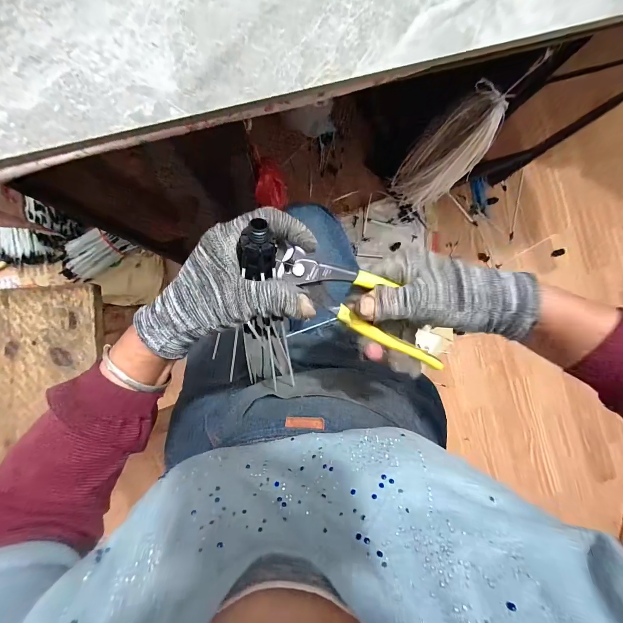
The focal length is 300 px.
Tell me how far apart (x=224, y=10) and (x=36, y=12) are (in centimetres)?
17.5

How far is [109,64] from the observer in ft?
0.942

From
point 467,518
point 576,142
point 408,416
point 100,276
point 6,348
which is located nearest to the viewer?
point 467,518

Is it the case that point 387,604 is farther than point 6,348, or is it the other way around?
point 6,348

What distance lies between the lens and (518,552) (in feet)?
0.499

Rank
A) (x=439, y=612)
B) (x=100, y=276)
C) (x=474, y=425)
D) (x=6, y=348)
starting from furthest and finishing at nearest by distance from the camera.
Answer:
(x=474, y=425) → (x=100, y=276) → (x=6, y=348) → (x=439, y=612)

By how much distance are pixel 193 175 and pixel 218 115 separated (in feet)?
1.385

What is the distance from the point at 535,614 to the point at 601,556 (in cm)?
5.3

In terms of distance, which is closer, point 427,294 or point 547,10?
point 427,294

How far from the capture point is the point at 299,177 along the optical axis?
1097 mm

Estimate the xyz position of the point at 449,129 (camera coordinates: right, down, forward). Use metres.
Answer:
(0.327, -0.432, 0.706)

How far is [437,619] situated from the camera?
5.12 inches

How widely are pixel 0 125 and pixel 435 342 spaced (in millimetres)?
1115

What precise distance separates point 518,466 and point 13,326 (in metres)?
1.537

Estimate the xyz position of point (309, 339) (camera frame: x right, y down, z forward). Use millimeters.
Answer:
(-3, 43, 462)

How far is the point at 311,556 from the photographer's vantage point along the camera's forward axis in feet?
0.528

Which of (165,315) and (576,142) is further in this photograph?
(576,142)

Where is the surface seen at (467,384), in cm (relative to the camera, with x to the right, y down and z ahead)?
(58.2, 27.1, 111.0)

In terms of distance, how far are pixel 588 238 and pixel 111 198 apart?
1625 millimetres

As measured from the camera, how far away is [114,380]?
9.01 inches

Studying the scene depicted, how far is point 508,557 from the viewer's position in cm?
14.9

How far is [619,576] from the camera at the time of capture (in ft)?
0.451

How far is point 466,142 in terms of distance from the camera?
0.676 meters
